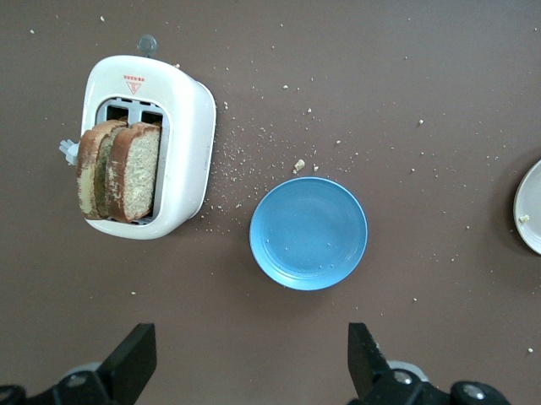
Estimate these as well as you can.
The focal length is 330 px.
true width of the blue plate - 20 cm
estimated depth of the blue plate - 57 cm
